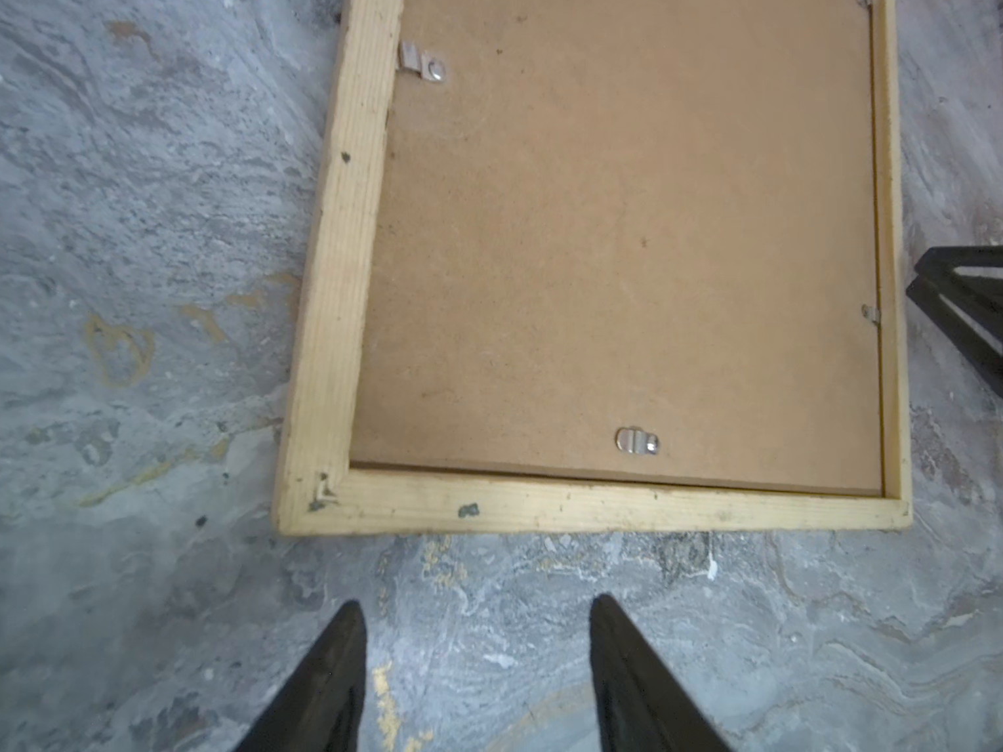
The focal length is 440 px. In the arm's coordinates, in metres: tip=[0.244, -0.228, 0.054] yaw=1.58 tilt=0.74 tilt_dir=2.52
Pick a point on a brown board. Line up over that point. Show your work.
Brown board: at (622, 261)
Spot straight below the gripper: (402, 566)
Gap right in the image ≈ 0.083 m
Gap up in the image ≈ 0.097 m
Image right, in the arm's axes = (cos(yaw), sin(yaw)) = (cos(1.58), sin(1.58)) = (-0.009, 1.000)
Image up, in the arm's axes = (-sin(yaw), cos(yaw)) = (-1.000, -0.009)
Move = gap right · image right + gap up · image up = 0.083 · (-0.009, 1.000) + 0.097 · (-1.000, -0.009) = (-0.098, 0.082) m
Goal = tip + move = (0.244, -0.228) + (-0.098, 0.082) = (0.146, -0.146) m
Length of the move = √((-0.098)² + 0.082²) = 0.128 m
Lined up before moving (within 0.02 m)? 0.128 ≥ 0.02, so no
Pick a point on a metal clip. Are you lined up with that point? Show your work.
Metal clip: at (417, 61)
Spot straight below the gripper: (402, 566)
Gap right in the image ≈ -0.002 m
Gap up in the image ≈ 0.144 m
Image right, in the arm's axes = (cos(yaw), sin(yaw)) = (cos(1.58), sin(1.58)) = (-0.009, 1.000)
Image up, in the arm's axes = (-sin(yaw), cos(yaw)) = (-1.000, -0.009)
Move = gap right · image right + gap up · image up = -0.002 · (-0.009, 1.000) + 0.144 · (-1.000, -0.009) = (-0.144, -0.003) m
Goal = tip + move = (0.244, -0.228) + (-0.144, -0.003) = (0.100, -0.231) m
Length of the move = √((-0.144)² + (-0.003)²) = 0.144 m
Lined up (within 0.02 m)? 0.144 ≥ 0.02, so no
